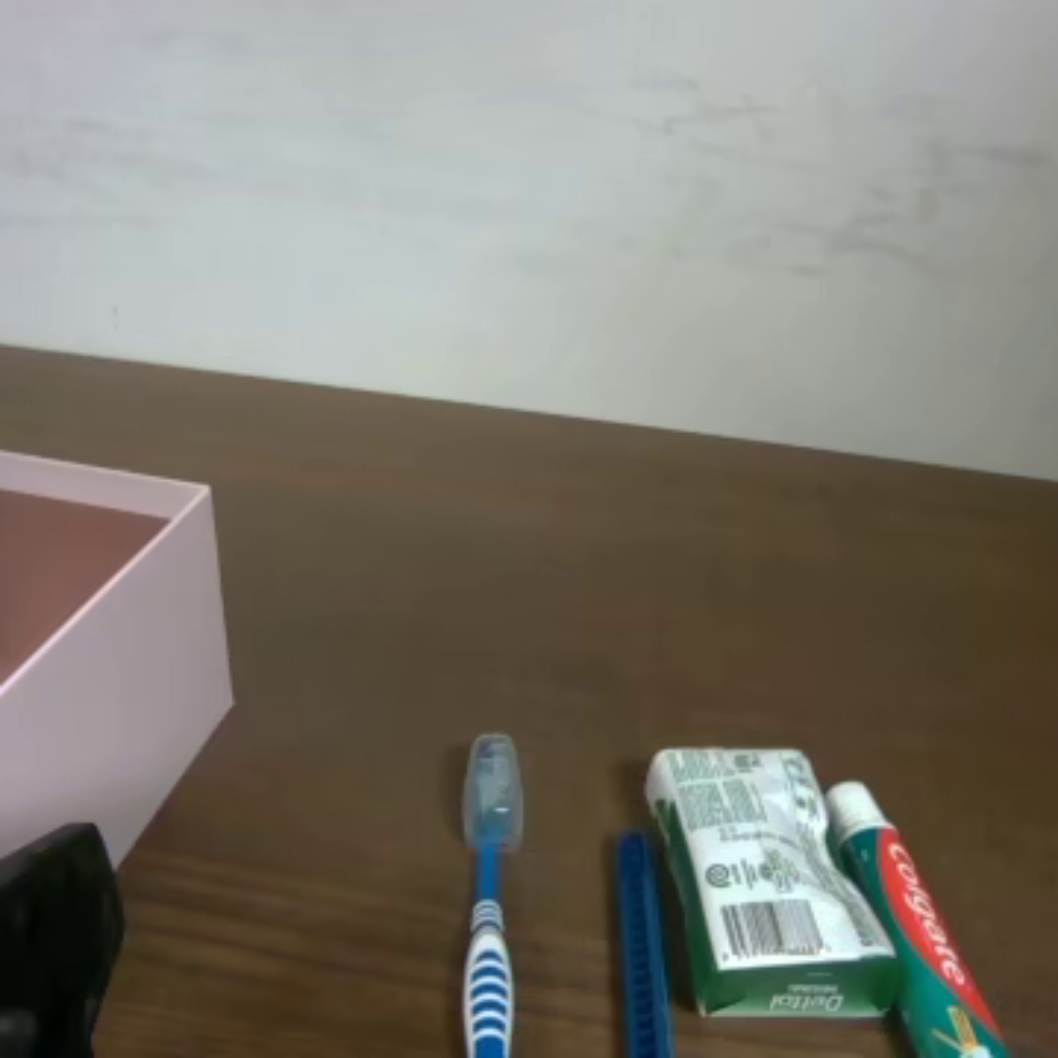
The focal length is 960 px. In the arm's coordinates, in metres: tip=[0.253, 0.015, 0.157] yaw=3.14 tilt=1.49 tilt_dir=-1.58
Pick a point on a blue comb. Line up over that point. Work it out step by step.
Blue comb: at (645, 944)
Spot straight below the gripper: below the picture
Error right in the picture ≈ 0.037 m
Error up in the picture ≈ 0.114 m
Picture right, in the arm's axes = (cos(yaw), sin(yaw)) = (cos(3.14), sin(3.14)) = (-1.000, 0.002)
Picture up, in the arm's axes = (-sin(yaw), cos(yaw)) = (-0.002, -1.000)
Move = error right · picture right + error up · picture up = 0.037 · (-1.000, 0.002) + 0.114 · (-0.002, -1.000) = (-0.037, -0.114) m
Goal = tip + move = (0.253, 0.015) + (-0.037, -0.114) = (0.216, -0.099) m
Length of the move = √((-0.037)² + (-0.114)²) = 0.120 m
Lined up before the move (within 0.02 m)? 0.120 ≥ 0.02, so no
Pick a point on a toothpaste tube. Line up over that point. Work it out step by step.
Toothpaste tube: at (938, 1000)
Spot straight below the gripper: below the picture
Error right in the picture ≈ 0.114 m
Error up in the picture ≈ 0.095 m
Picture right, in the arm's axes = (cos(yaw), sin(yaw)) = (cos(3.14), sin(3.14)) = (-1.000, 0.002)
Picture up, in the arm's axes = (-sin(yaw), cos(yaw)) = (-0.002, -1.000)
Move = error right · picture right + error up · picture up = 0.114 · (-1.000, 0.002) + 0.095 · (-0.002, -1.000) = (-0.114, -0.095) m
Goal = tip + move = (0.253, 0.015) + (-0.114, -0.095) = (0.139, -0.080) m
Length of the move = √((-0.114)² + (-0.095)²) = 0.148 m
Lined up before the move (within 0.02 m)? 0.148 ≥ 0.02, so no
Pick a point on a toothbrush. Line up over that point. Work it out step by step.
Toothbrush: at (495, 789)
Spot straight below the gripper: below the picture
Error right in the picture ≈ -0.010 m
Error up in the picture ≈ 0.159 m
Picture right, in the arm's axes = (cos(yaw), sin(yaw)) = (cos(3.14), sin(3.14)) = (-1.000, 0.002)
Picture up, in the arm's axes = (-sin(yaw), cos(yaw)) = (-0.002, -1.000)
Move = error right · picture right + error up · picture up = -0.010 · (-1.000, 0.002) + 0.159 · (-0.002, -1.000) = (0.010, -0.159) m
Goal = tip + move = (0.253, 0.015) + (0.010, -0.159) = (0.263, -0.144) m
Length of the move = √(0.010² + (-0.159)²) = 0.159 m
Lined up before the move (within 0.02 m)? 0.159 ≥ 0.02, so no
